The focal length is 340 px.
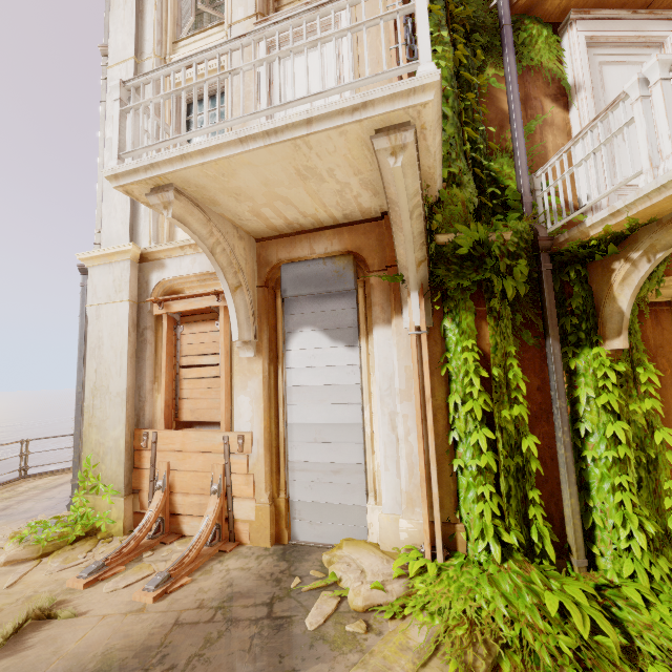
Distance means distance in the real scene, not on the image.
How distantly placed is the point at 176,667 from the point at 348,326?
12.9 ft

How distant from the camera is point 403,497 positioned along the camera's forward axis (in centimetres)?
423

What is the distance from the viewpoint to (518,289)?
168 inches

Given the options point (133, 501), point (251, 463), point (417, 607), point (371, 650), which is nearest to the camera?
point (371, 650)

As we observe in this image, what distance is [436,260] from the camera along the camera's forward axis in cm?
418

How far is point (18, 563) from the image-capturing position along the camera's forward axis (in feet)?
15.2

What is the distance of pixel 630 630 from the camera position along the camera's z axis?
10.9ft

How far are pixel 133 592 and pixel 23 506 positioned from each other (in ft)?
16.5

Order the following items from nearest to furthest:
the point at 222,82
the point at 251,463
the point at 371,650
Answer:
the point at 371,650 → the point at 251,463 → the point at 222,82

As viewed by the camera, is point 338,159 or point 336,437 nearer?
point 338,159

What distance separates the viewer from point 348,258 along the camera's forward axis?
16.3ft

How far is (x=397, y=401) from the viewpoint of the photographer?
14.3ft

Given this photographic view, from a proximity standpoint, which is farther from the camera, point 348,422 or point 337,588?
point 348,422

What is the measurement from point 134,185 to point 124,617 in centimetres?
459

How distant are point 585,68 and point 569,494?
5.97m

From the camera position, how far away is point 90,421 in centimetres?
575

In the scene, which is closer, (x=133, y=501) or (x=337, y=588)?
(x=337, y=588)

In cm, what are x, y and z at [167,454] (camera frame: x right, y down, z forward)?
(-272, 191, 543)

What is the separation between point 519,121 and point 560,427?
4.25 metres

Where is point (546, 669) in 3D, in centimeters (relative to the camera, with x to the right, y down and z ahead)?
(177, 280, 282)

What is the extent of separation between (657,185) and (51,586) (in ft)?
25.6

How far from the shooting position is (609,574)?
155 inches

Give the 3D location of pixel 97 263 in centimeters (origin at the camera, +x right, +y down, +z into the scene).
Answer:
(-427, -130, 601)
